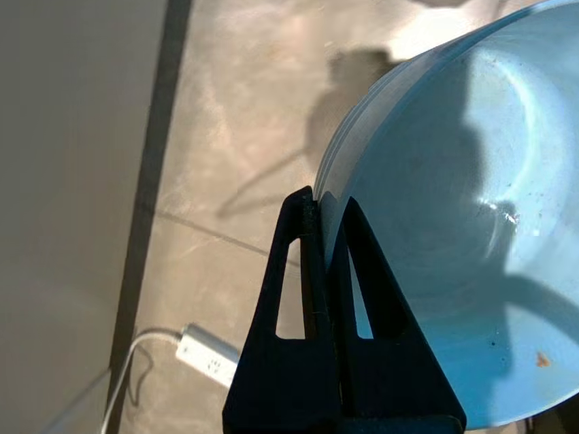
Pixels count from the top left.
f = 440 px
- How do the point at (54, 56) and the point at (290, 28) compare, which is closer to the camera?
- The point at (54, 56) is closer.
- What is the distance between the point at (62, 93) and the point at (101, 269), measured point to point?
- About 25.8 cm.
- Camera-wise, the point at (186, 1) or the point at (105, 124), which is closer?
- The point at (105, 124), by the look of it.
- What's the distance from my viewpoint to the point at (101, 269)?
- Maybe 57.3 cm.
